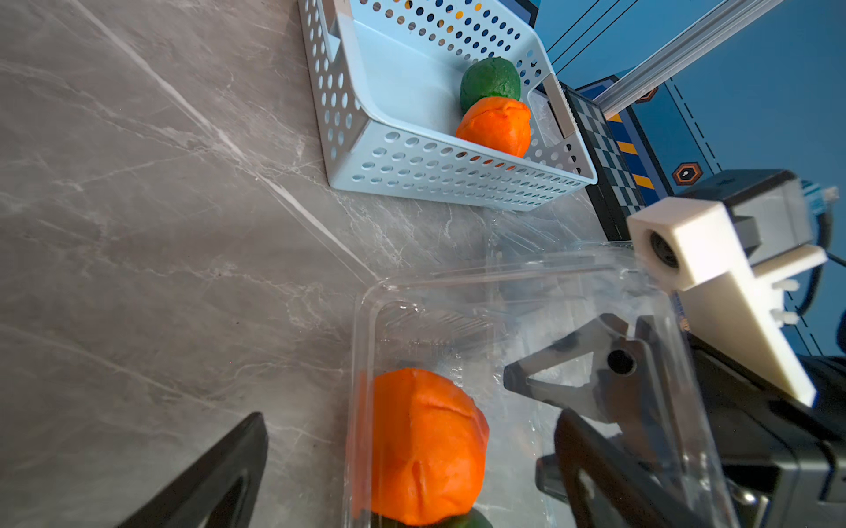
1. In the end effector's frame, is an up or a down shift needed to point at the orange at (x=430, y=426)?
Down.
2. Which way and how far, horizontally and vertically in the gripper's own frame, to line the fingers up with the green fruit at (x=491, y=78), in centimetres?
Right: 8.4 centimetres, then up: 10.8 centimetres.
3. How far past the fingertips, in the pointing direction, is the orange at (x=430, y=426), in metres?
0.031 metres.
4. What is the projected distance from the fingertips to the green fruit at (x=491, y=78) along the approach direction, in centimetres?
31.2 centimetres.
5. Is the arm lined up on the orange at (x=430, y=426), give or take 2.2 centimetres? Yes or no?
No.
